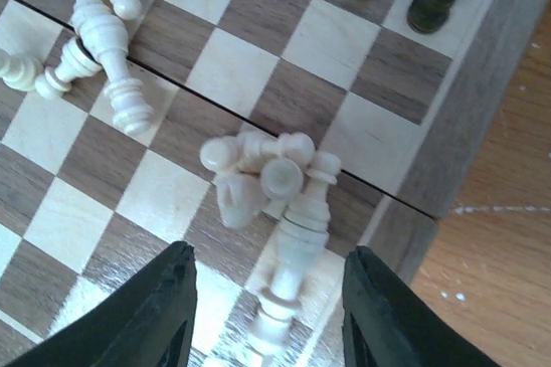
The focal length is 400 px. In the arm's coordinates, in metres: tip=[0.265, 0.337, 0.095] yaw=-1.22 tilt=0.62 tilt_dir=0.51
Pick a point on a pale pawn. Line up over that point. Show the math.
Pale pawn: pixel (19, 70)
Where the gripper would land: (288, 235)
Error right in the picture ≈ -0.110 m
Error up in the picture ≈ 0.064 m
Picture right, in the arm's axes = (cos(yaw), sin(yaw)) = (cos(-1.22), sin(-1.22)) = (0.344, -0.939)
Picture up, in the arm's axes = (-sin(yaw), cos(yaw)) = (0.939, 0.344)
Move = error right × picture right + error up × picture up = -0.110 × (0.344, -0.939) + 0.064 × (0.939, 0.344) = (0.022, 0.125) m
New position = tip + move = (0.265, 0.337) + (0.022, 0.125) = (0.287, 0.462) m
Length of the move = √(0.022² + 0.125²) = 0.127 m
Lined up before the move (within 0.02 m)? 0.127 ≥ 0.02, so no
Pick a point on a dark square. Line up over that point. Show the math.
Dark square: pixel (266, 7)
Where the gripper would land: (288, 235)
Error right in the picture ≈ -0.009 m
Error up in the picture ≈ 0.089 m
Picture right, in the arm's axes = (cos(yaw), sin(yaw)) = (cos(-1.22), sin(-1.22)) = (0.344, -0.939)
Picture up, in the arm's axes = (-sin(yaw), cos(yaw)) = (0.939, 0.344)
Move = error right × picture right + error up × picture up = -0.009 × (0.344, -0.939) + 0.089 × (0.939, 0.344) = (0.080, 0.039) m
New position = tip + move = (0.265, 0.337) + (0.080, 0.039) = (0.345, 0.376) m
Length of the move = √(0.080² + 0.039²) = 0.089 m
Lined up before the move (within 0.02 m)? 0.089 ≥ 0.02, so no
